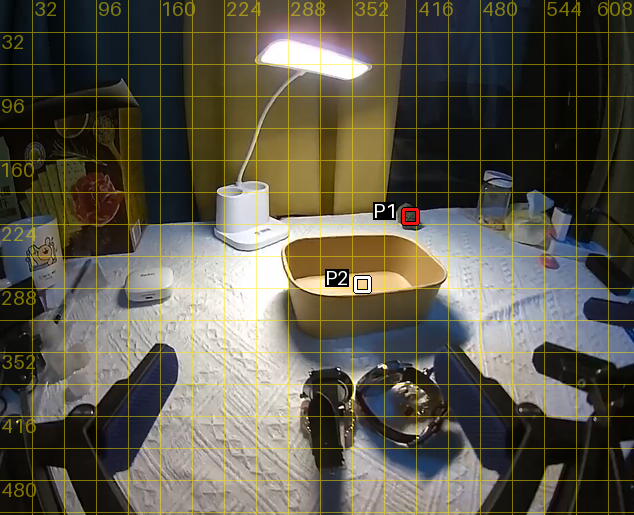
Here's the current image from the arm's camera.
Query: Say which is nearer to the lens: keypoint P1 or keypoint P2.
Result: Keypoint P2.
